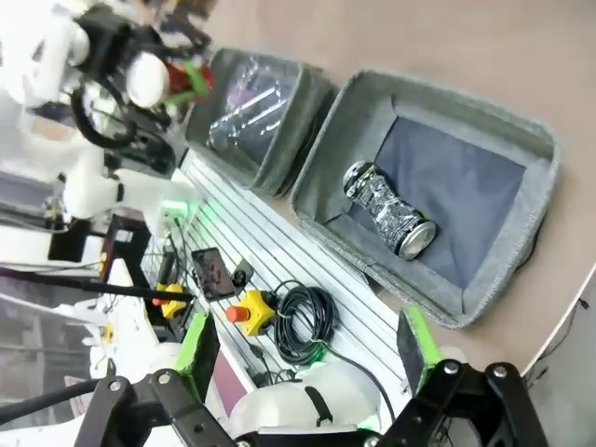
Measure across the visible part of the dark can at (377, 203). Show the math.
Real size ~ 13.8 cm
Edges: (346, 172), (424, 248)
Size in the image = sqrt((424 - 346)**2 + (248 - 172)**2) = 109 px
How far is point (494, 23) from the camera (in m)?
0.368
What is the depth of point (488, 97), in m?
0.371
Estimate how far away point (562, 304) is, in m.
0.278
